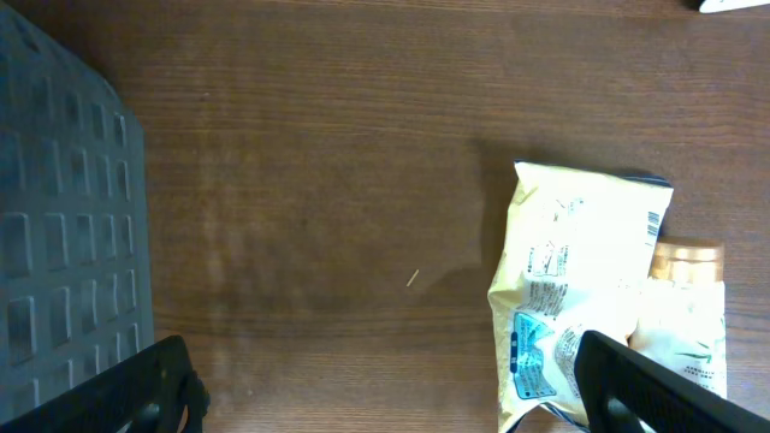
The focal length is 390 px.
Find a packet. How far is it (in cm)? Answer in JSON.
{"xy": [584, 214], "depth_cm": 29.2}
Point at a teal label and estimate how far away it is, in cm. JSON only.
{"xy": [531, 330], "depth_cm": 28.1}
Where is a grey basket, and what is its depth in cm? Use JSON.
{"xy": [76, 302], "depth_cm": 21.7}
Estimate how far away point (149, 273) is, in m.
0.312
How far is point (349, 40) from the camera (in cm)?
31.9
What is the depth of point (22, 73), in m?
0.185
